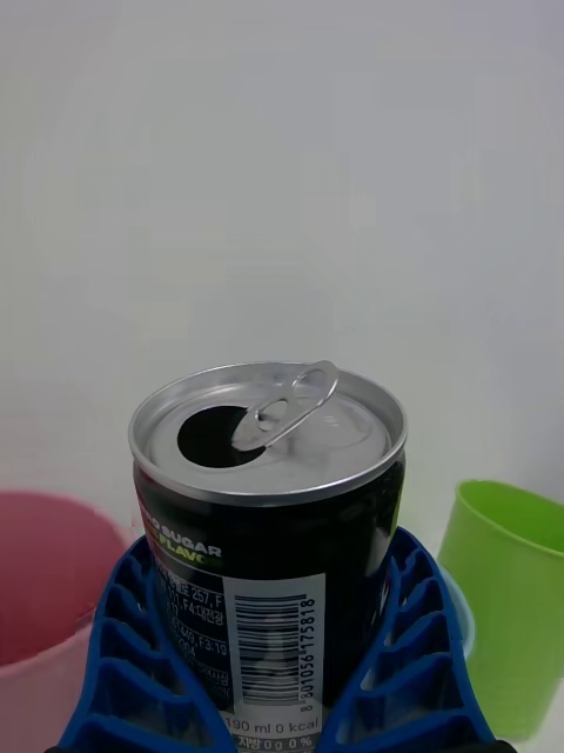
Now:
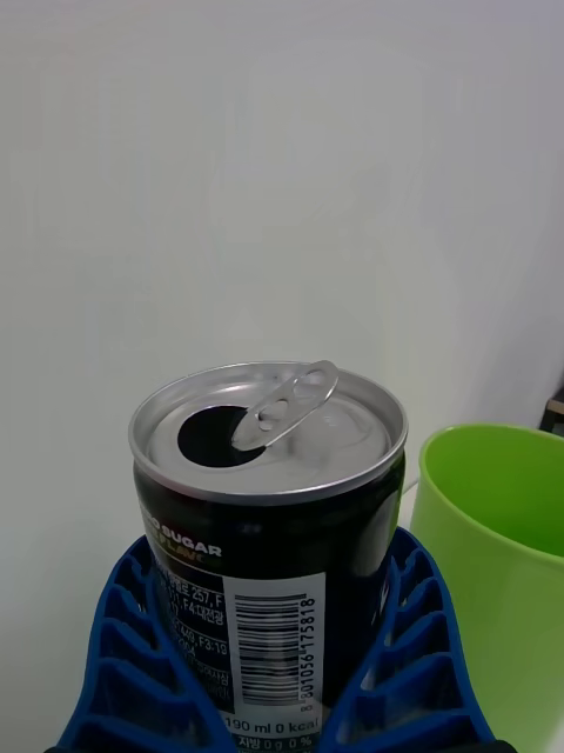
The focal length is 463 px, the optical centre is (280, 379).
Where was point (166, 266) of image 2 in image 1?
[328, 333]
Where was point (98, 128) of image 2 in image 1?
[318, 264]
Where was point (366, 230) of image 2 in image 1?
[440, 338]
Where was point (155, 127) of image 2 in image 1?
[341, 266]
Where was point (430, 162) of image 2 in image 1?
[488, 305]
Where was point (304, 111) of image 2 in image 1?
[414, 267]
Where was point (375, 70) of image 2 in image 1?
[458, 249]
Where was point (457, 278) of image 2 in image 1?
[503, 387]
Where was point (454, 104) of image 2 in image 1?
[508, 272]
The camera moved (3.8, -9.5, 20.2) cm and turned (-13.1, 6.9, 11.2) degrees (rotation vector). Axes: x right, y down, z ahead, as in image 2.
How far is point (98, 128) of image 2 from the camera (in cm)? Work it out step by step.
Match in image 1: (318, 264)
Lens distortion: small
Without the rotation = (318, 264) rotated by (13.1, -6.9, -11.2) degrees = (227, 143)
Shift in x = 227 - 98 = 129 px
Pixels from centre = 227 - 280 = -53 px
Depth = (focal length · move right - pixels from centre · move ahead) / shift = (463 · 3.8 - (-53) · 20.2) / 129 = (1759.4 - (-1070.6)) / 129 = 2830 / 129 = 21.9 cm
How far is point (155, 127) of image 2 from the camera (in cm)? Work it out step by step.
Match in image 1: (341, 266)
Lens distortion: small
Without the rotation = (341, 266) rotated by (13.1, -6.9, -11.2) degrees = (252, 141)
Shift in x = 252 - 155 = 97 px
Pixels from centre = 252 - 280 = -28 px
Depth = (focal length · move right - pixels from centre · move ahead) / shift = (463 · 3.8 - (-28) · 20.2) / 97 = (1759.4 - (-565.6)) / 97 = 2325 / 97 = 24.0 cm
